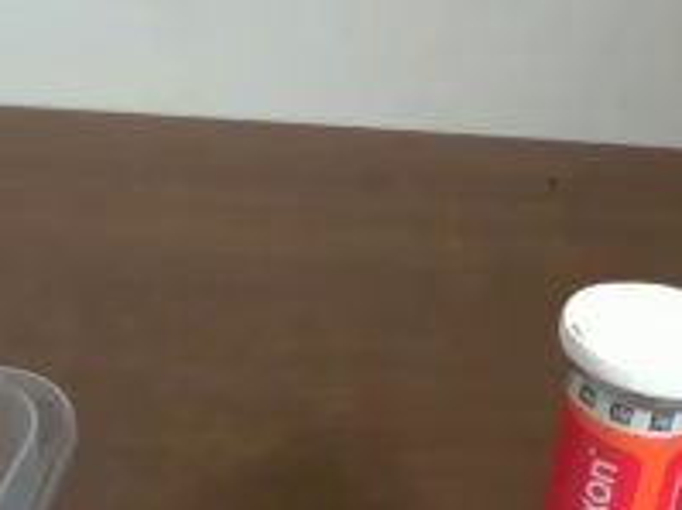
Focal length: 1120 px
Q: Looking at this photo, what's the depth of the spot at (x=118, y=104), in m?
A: 0.622 m.
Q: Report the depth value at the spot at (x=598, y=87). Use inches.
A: 24.0 in.
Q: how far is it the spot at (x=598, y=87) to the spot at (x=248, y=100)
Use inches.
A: 7.6 in.
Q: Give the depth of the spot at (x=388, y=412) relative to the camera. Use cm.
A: 40.2 cm.
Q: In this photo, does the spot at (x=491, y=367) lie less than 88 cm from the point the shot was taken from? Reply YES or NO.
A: YES.
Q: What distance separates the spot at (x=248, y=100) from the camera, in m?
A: 0.621 m.
